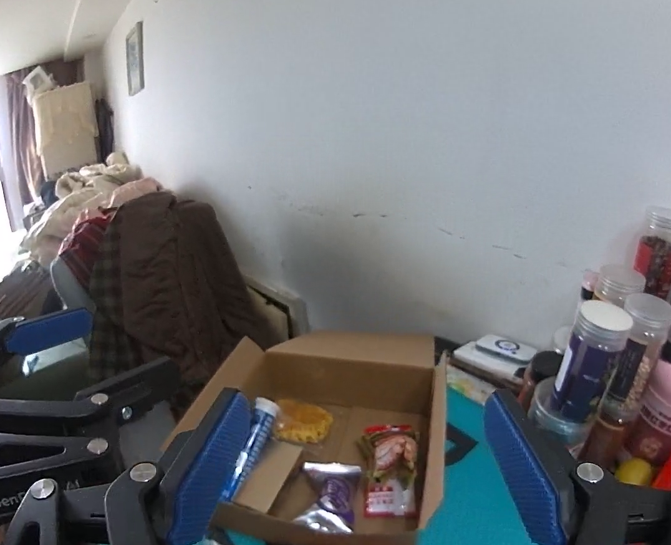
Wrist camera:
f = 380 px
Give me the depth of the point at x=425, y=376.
46.2 cm.
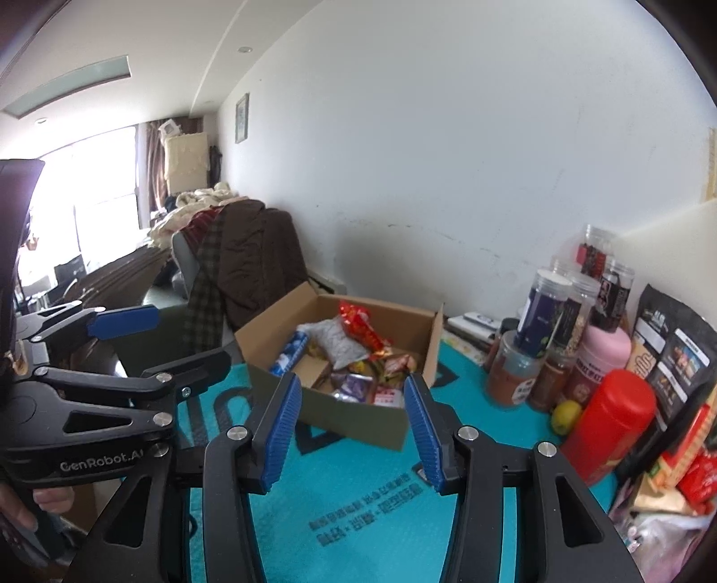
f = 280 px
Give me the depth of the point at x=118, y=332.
12.9 cm.
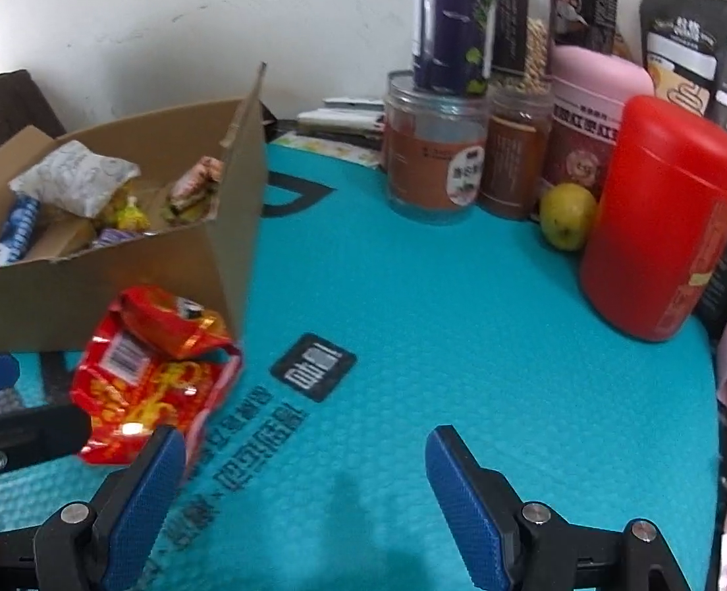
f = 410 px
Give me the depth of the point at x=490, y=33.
23.0 cm.
